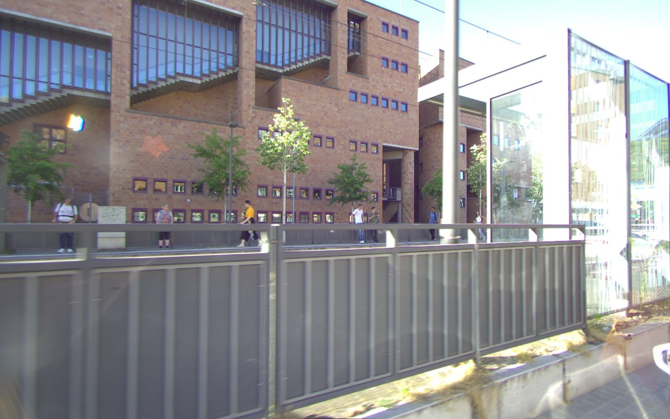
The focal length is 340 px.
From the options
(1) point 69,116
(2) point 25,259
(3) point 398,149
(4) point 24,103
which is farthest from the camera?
(3) point 398,149

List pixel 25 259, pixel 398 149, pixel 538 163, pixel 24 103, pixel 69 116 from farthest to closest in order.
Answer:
pixel 398 149, pixel 69 116, pixel 24 103, pixel 25 259, pixel 538 163

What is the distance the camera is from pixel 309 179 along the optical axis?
29.2 meters

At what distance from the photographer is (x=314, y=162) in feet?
96.5

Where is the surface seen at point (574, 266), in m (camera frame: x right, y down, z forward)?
(2.07, 0.46, 3.00)

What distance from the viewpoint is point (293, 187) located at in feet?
93.4

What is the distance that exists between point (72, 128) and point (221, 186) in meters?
11.2

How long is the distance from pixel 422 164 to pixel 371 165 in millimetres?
14151

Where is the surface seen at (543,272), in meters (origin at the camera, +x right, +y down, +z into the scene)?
(1.65, 0.46, 2.75)

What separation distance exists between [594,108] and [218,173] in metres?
21.0

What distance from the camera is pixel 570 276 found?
2973 mm

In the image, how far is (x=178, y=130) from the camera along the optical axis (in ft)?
79.5

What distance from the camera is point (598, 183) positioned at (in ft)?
11.5

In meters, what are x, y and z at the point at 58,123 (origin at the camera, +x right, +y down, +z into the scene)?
(-19.39, -5.90, 23.83)

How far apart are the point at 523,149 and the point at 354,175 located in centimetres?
3574

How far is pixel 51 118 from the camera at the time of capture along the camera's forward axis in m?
23.6

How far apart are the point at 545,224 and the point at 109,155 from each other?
2547 centimetres

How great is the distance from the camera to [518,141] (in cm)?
5069

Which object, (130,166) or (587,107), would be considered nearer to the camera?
(587,107)

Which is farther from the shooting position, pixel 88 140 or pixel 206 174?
pixel 88 140

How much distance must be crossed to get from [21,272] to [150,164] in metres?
17.4

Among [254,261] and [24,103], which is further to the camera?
[24,103]

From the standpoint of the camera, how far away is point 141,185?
2639cm
